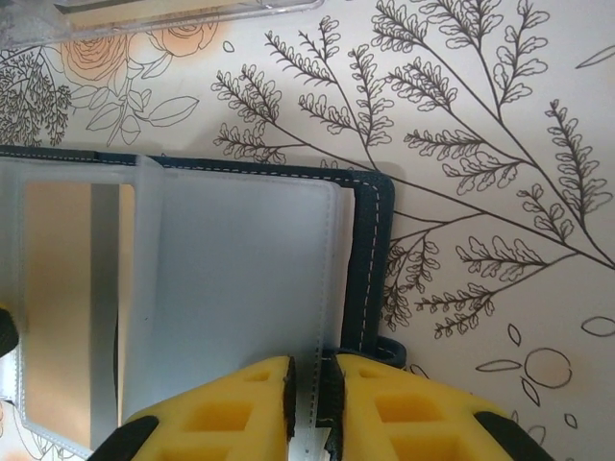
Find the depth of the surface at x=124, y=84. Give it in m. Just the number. 0.13
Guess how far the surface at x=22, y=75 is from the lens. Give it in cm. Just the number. 15
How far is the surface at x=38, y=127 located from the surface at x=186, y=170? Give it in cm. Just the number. 8
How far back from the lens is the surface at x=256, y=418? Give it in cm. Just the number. 6
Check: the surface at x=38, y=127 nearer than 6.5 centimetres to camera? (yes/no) No.
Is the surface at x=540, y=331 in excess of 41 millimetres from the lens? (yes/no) Yes.
